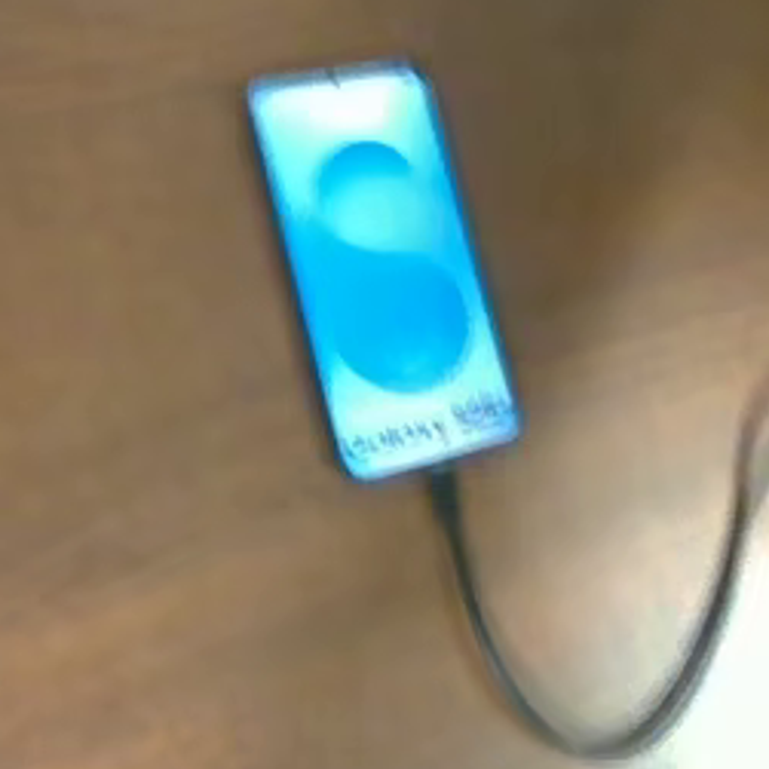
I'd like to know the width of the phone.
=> About 7.1 cm.
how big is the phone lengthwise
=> 16.3 cm.
